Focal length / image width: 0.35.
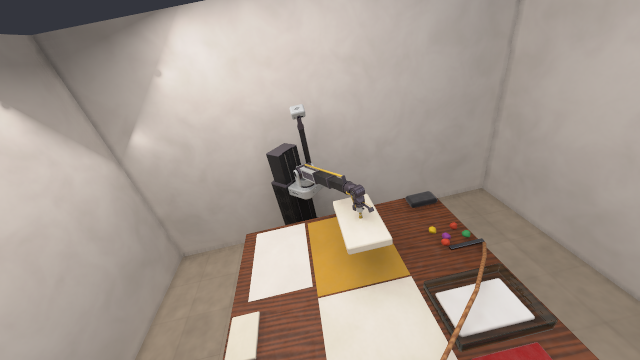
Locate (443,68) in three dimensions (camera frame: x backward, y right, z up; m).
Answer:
(-2.283, 1.179, 1.064)

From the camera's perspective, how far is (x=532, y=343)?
3.357 feet

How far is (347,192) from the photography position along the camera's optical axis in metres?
1.390

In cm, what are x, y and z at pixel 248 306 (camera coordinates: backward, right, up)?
(-142.2, -42.5, -75.2)

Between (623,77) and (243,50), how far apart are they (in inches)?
105.21

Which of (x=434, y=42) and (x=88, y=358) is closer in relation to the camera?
(x=88, y=358)

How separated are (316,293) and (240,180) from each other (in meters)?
1.574

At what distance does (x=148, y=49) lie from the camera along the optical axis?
1899mm

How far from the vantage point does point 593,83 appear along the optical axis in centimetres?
171.0

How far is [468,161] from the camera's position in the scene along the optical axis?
2.857m

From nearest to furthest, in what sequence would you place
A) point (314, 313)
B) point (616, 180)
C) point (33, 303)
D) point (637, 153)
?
point (314, 313) < point (33, 303) < point (637, 153) < point (616, 180)

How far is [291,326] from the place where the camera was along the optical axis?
4.191 ft

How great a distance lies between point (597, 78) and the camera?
1.682m

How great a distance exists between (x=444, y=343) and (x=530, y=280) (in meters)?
1.491

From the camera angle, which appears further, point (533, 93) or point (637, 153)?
point (533, 93)

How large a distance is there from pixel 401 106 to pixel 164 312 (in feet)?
10.213

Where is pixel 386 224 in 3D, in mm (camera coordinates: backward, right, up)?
(-1797, 500, -334)

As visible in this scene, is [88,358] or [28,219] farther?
[88,358]

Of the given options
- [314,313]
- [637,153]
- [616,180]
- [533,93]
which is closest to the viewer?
[314,313]

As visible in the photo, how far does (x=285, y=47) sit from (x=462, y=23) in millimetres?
1576

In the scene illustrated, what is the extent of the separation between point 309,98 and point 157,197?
190.6cm

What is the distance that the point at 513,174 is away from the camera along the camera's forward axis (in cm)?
256.2

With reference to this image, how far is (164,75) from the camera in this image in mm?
2001
